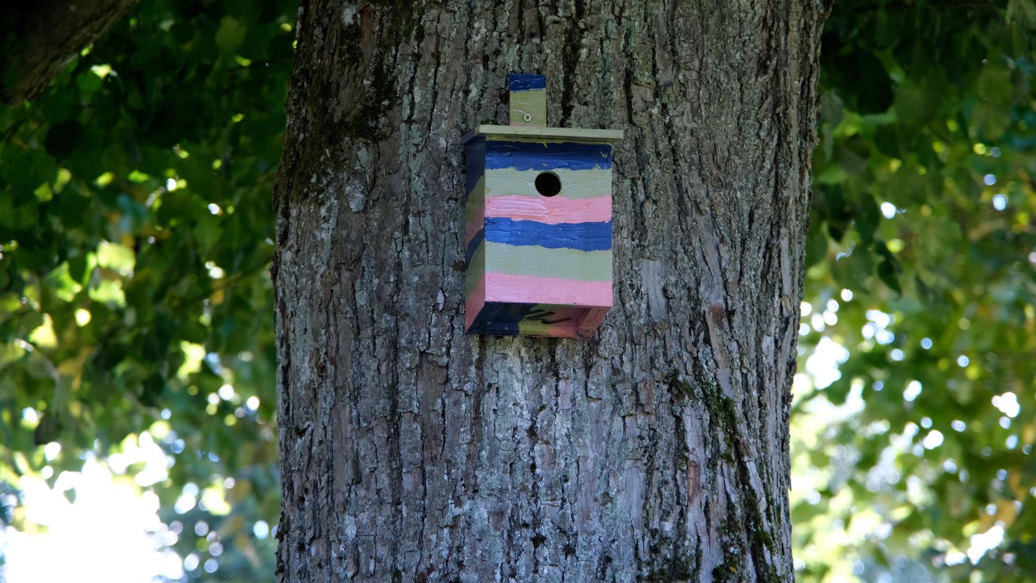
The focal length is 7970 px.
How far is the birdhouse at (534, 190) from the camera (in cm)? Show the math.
Endpoints: (541, 74), (529, 336)
True size ≈ 32.2 cm
Size in pixels = √((541 − 529)² + (336 − 74)²) = 262 px
Depth = focal length × true size / size in pixels = 7970 × 32.2 / 262 = 979.5 cm
